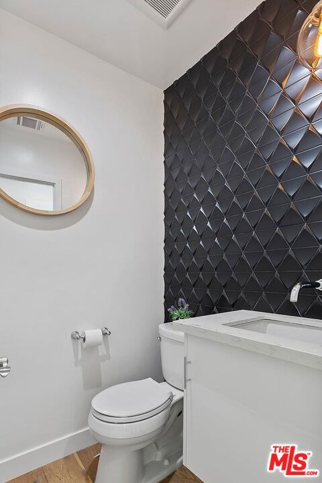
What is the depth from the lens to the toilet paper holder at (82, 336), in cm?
162.3
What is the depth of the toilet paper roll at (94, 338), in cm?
161.4
